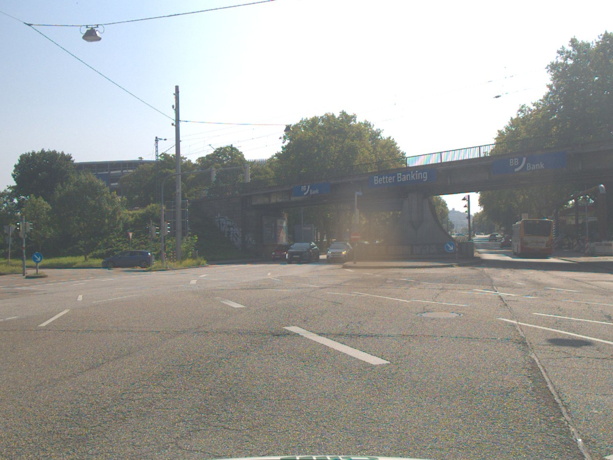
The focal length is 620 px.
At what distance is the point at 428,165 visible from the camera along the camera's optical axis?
152ft

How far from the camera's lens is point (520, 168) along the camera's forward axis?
39.1 meters

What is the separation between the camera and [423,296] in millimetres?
14458

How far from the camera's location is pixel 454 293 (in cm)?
1566

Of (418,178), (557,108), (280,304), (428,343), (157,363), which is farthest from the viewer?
(557,108)

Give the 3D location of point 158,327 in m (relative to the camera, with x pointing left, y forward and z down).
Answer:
(2.42, 10.08, 1.52)

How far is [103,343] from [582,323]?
732 centimetres

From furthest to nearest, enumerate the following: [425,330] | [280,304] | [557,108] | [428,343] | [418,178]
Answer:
[557,108], [418,178], [280,304], [425,330], [428,343]

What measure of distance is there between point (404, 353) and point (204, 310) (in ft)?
19.1

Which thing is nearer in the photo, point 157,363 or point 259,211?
point 157,363

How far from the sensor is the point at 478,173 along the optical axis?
1691 inches

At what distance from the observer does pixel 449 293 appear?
50.7 feet

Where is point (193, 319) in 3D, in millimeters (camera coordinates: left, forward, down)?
(2015, 10971, 1515)

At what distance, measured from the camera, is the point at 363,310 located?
11520 millimetres

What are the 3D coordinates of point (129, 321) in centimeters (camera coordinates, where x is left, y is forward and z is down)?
(314, 1093, 155)

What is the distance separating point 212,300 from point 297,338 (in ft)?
20.3

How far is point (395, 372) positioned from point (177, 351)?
3005mm

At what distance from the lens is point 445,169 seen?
143ft

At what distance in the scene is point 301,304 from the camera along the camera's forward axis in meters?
12.8

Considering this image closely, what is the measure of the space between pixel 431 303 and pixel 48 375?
323 inches

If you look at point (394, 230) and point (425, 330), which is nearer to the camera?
point (425, 330)

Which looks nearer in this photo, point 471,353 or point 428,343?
point 471,353

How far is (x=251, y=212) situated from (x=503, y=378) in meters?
57.1
